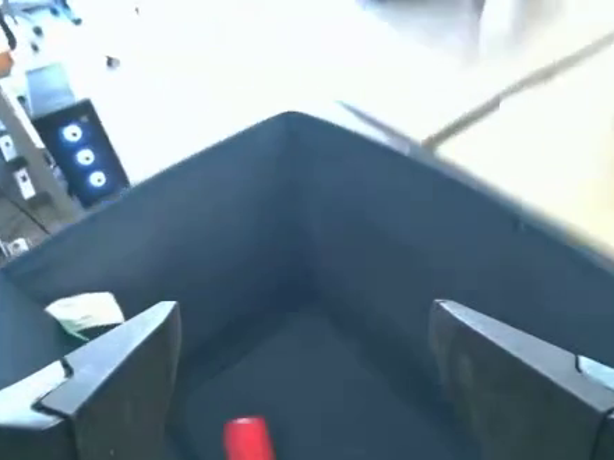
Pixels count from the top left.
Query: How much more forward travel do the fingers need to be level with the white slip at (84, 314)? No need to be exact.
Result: Still 21 centimetres.
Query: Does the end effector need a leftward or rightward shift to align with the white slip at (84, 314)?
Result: left
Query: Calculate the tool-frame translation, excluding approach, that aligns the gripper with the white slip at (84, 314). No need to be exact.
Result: It's 16 centimetres left and 11 centimetres down in the gripper's frame.
